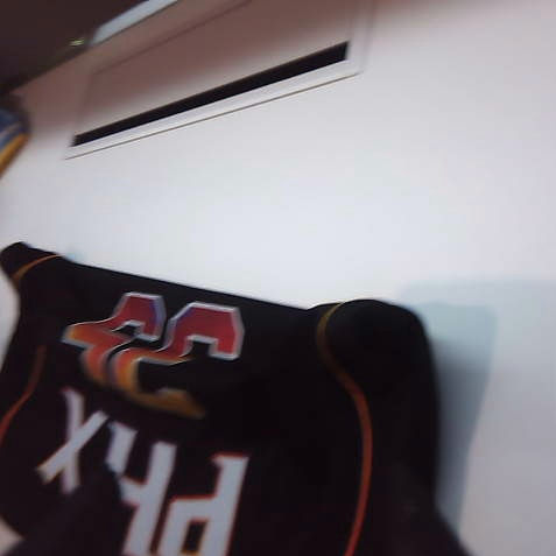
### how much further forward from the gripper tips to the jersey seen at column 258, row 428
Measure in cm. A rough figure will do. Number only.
14

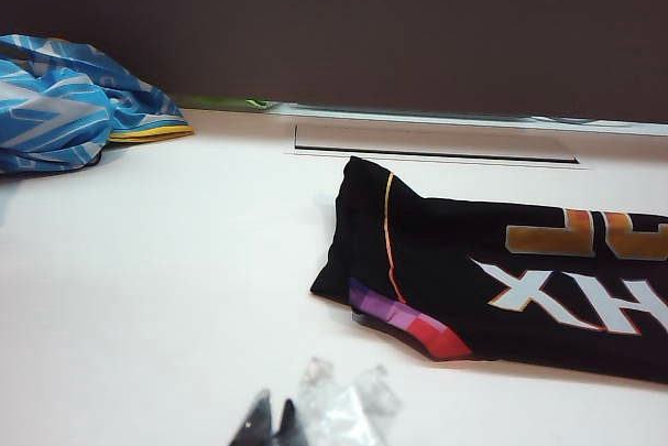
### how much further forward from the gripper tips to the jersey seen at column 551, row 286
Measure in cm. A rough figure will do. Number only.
25

